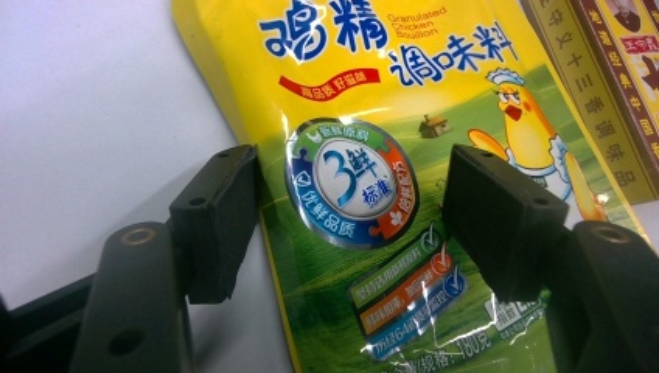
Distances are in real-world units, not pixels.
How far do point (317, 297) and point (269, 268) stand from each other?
0.066ft

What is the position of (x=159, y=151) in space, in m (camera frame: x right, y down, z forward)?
(-0.050, -0.011, 0.100)

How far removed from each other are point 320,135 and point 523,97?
8.4 centimetres

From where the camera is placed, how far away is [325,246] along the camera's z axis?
89 mm

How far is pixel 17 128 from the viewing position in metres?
0.090

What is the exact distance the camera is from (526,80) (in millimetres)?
133

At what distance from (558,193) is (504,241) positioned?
6.2cm

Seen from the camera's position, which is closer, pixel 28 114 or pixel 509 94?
pixel 28 114

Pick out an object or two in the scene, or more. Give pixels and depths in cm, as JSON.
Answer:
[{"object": "pouch", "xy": [366, 179], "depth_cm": 9.6}]

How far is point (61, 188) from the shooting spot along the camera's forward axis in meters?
0.089

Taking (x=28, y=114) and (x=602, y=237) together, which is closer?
(x=602, y=237)

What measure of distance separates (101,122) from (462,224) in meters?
0.105

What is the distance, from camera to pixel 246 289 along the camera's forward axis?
0.318ft

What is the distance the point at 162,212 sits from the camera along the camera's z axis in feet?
0.313

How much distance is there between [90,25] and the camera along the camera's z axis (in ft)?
0.339

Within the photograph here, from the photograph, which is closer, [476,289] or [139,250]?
[139,250]

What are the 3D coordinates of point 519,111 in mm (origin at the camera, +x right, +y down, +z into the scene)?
(71, -28, 125)

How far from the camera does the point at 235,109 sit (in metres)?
0.102
